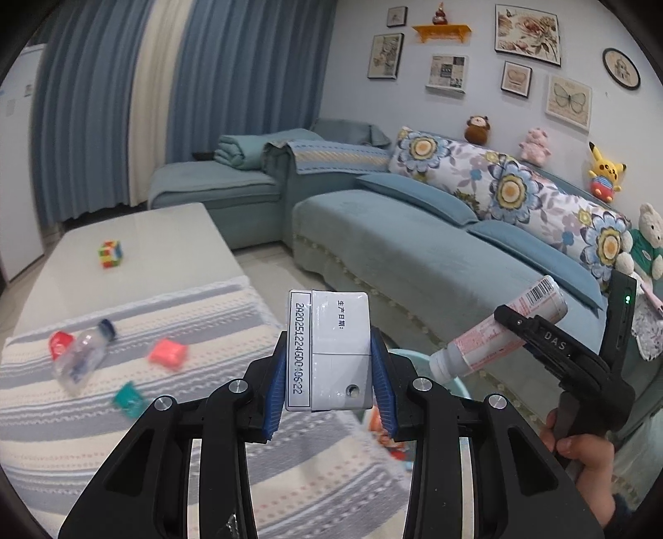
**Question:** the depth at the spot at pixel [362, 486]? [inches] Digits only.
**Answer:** 8.7

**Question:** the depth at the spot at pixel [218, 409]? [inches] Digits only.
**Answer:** 2.5

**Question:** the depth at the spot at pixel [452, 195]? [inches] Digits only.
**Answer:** 43.2

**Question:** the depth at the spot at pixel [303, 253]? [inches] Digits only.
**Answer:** 50.7

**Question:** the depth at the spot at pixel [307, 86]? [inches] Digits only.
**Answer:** 79.8

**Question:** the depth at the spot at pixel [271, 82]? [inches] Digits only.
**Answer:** 71.3

